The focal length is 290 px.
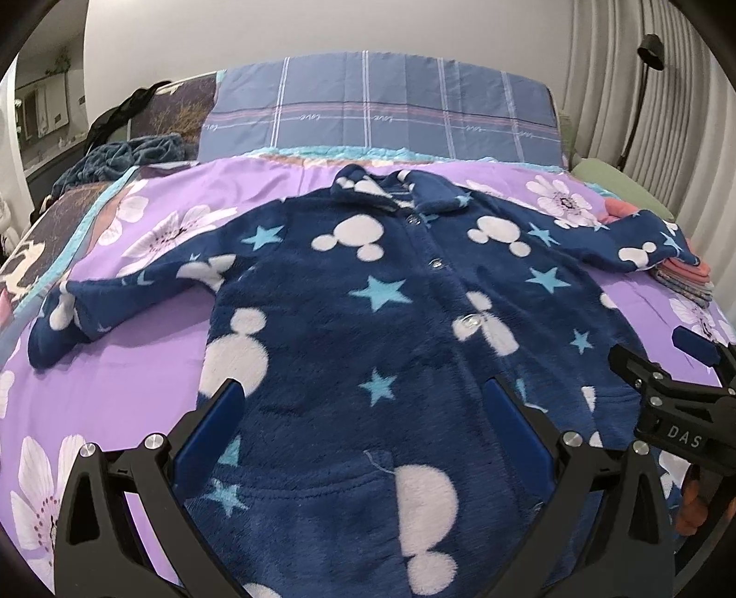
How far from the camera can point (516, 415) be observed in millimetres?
81

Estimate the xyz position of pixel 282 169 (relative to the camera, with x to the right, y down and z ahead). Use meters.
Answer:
(-0.224, -0.340, 0.676)

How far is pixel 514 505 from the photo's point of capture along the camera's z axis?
0.117 m

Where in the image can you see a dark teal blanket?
(128,155)

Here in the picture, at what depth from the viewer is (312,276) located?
0.270 m

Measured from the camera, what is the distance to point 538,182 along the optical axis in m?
0.649

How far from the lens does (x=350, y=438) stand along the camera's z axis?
0.531 feet

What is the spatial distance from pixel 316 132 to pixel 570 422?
0.965 m

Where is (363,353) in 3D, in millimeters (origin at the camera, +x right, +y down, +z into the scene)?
(-3, 40, 208)

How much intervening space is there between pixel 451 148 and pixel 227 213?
824 mm

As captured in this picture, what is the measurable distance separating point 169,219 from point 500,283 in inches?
22.25

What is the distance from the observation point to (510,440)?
0.082m

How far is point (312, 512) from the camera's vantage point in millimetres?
125

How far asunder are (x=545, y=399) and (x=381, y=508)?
143 mm

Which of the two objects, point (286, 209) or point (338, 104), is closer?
point (286, 209)

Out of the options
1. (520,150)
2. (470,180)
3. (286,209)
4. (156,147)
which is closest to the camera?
(286,209)

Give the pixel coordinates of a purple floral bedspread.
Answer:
(114, 401)

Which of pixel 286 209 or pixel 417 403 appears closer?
pixel 417 403

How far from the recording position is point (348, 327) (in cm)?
22.5
